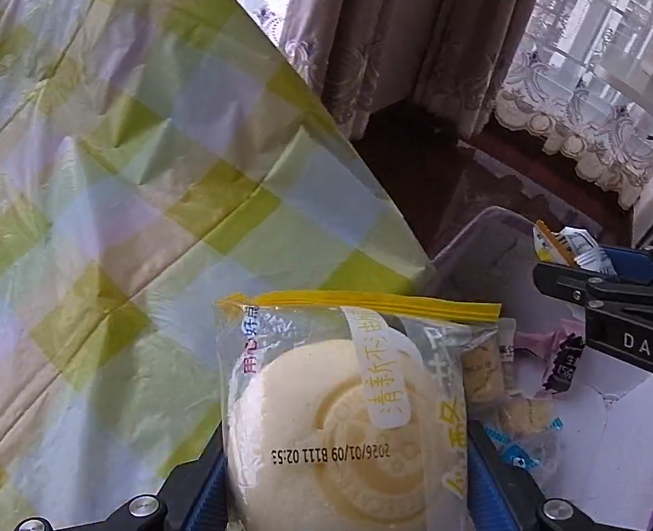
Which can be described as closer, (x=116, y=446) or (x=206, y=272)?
(x=116, y=446)

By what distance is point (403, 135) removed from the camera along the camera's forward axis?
1672 millimetres

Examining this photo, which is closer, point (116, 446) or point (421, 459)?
point (421, 459)

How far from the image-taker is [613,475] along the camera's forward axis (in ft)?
0.896

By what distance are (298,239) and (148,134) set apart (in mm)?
141

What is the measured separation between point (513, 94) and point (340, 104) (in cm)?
80.9

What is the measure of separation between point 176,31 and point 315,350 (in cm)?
27.7

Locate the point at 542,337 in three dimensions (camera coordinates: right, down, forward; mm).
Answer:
(216, 68, 370)

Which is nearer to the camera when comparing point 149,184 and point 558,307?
point 149,184

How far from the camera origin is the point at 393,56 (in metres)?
1.331

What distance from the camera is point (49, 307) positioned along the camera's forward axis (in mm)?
194

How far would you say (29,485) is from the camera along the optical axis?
134 mm

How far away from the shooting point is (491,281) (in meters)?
0.406

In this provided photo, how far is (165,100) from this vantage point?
0.891 feet

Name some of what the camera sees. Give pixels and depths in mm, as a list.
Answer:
- round pale cake (349, 446): 85 mm
- table (21, 231): 223 mm

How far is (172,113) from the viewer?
0.894 feet

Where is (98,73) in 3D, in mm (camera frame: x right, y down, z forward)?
(-188, -164, 279)

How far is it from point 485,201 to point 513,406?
4.289 feet
